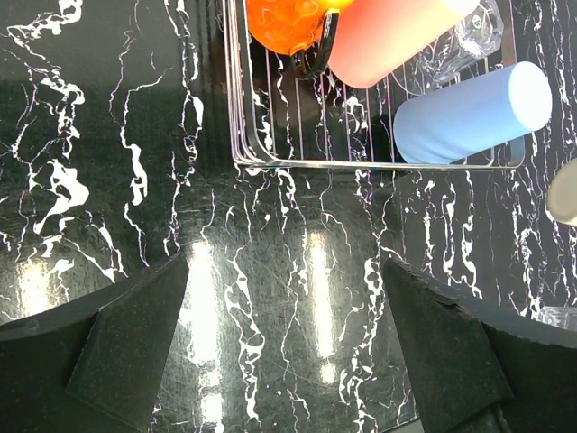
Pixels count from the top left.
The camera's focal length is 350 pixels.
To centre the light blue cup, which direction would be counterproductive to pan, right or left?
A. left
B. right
A.
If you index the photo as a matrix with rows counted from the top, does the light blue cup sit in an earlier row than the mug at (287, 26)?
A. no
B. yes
A.
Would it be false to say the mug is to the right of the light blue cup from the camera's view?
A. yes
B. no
A.
